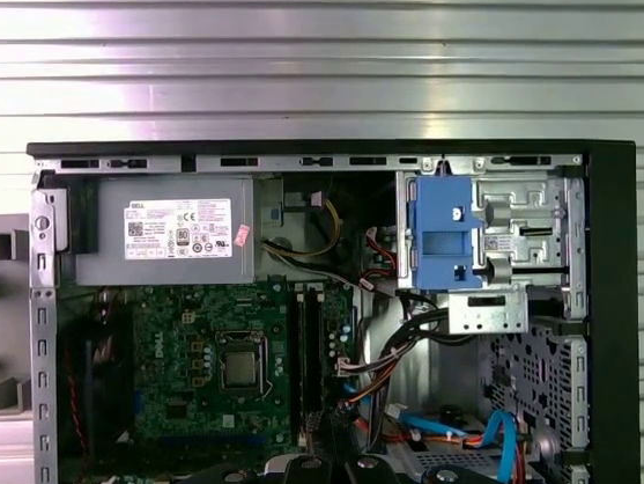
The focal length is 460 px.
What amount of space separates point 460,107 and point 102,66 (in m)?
0.391

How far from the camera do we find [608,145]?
34.4 cm

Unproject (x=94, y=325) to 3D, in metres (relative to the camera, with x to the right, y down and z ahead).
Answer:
(-0.186, 0.068, 0.362)

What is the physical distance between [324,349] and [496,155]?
9.81 inches

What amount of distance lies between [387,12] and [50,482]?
1.753 feet

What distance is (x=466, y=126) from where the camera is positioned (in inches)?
20.20

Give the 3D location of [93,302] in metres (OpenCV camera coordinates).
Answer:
(-0.197, 0.052, 0.384)

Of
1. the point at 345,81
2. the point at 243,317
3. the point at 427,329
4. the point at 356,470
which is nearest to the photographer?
the point at 356,470

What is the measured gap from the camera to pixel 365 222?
1.473ft

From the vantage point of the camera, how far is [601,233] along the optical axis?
0.342 metres

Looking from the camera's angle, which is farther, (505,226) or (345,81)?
(345,81)

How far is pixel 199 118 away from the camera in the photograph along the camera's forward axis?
490mm

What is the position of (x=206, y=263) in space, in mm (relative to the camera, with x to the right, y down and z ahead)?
(-84, 16, 331)

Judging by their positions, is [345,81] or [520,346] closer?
[520,346]

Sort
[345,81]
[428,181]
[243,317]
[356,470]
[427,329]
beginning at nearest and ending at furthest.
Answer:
[356,470] → [428,181] → [427,329] → [243,317] → [345,81]

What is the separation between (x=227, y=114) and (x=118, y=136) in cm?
11.9

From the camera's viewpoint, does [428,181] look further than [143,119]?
No

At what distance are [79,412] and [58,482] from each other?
0.047 metres

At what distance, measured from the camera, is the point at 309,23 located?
19.75 inches

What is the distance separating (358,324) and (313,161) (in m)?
0.221

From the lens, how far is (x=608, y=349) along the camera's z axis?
0.342m

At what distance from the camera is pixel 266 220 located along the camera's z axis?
48.7cm

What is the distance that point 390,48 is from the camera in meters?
0.508
